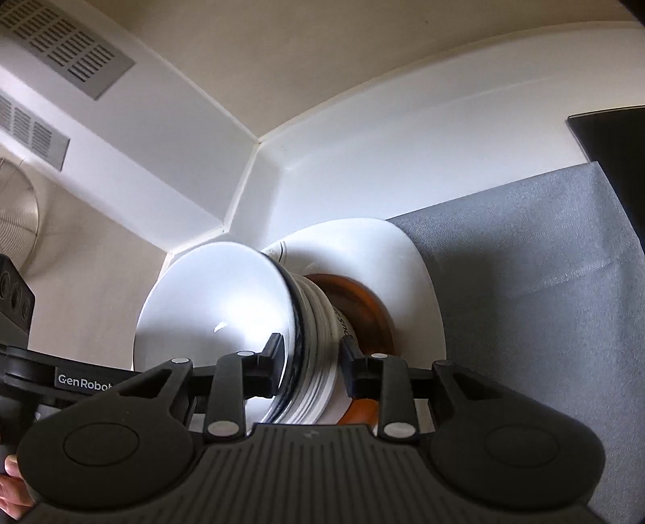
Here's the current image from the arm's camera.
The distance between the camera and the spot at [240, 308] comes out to 18.1 centimetres.
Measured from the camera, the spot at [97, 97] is 20.7 centimetres away.
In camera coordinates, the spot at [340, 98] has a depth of 31.1 centimetres.
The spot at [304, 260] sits 24.8 centimetres from the camera.
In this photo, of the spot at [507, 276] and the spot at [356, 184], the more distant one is the spot at [356, 184].
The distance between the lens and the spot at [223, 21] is 22.6 centimetres.
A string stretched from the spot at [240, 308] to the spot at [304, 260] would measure 8.4 centimetres.
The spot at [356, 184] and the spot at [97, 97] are 30.0 centimetres apart.
